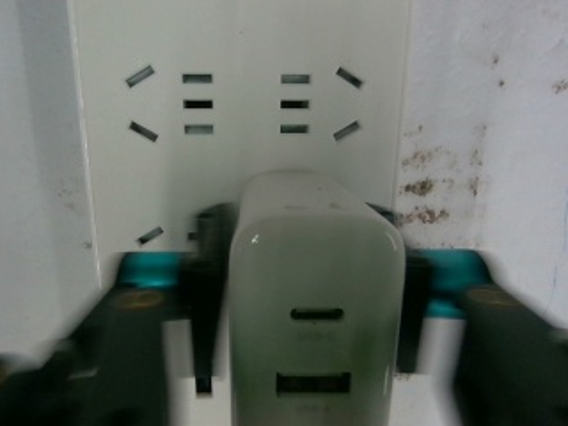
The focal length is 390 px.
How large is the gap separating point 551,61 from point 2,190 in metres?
0.19

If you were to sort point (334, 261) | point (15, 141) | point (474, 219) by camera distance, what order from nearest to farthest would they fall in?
point (334, 261)
point (15, 141)
point (474, 219)

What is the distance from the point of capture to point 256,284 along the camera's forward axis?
6.8cm

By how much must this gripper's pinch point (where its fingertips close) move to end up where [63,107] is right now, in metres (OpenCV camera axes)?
(-0.070, -0.042, 0.005)

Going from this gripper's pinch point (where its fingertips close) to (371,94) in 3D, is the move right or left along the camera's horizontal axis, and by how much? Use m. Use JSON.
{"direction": "right", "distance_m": 0.024}

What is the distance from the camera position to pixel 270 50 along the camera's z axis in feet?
0.32

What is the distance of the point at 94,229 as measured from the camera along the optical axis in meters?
0.10

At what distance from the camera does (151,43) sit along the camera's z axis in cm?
9.3

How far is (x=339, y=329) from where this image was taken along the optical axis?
2.81 inches

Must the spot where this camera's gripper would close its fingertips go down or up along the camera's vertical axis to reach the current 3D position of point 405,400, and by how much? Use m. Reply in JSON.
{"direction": "down", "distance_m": 0.070}

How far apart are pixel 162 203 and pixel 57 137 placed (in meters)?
0.05

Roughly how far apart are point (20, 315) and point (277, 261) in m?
0.12

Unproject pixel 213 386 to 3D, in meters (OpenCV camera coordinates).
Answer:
(-0.018, 0.045, 0.099)

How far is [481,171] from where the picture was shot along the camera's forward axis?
0.15 m

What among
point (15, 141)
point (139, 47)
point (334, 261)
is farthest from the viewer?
point (15, 141)

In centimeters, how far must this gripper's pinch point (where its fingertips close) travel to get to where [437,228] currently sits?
6.8

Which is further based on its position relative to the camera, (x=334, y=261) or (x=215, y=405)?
(x=215, y=405)

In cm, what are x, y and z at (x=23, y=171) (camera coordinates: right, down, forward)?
(-8.6, -1.4, 12.0)

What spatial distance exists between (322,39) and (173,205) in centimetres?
5.8

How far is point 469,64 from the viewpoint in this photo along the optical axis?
0.445 feet

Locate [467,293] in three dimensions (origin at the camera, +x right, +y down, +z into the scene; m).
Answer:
(0.035, 0.015, 0.076)

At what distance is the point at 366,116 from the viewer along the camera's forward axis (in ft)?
0.35

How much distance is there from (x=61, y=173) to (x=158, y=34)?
6.1cm

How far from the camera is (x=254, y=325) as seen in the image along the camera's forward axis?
7.0cm

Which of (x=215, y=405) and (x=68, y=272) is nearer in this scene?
(x=215, y=405)

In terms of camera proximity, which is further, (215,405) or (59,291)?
(59,291)
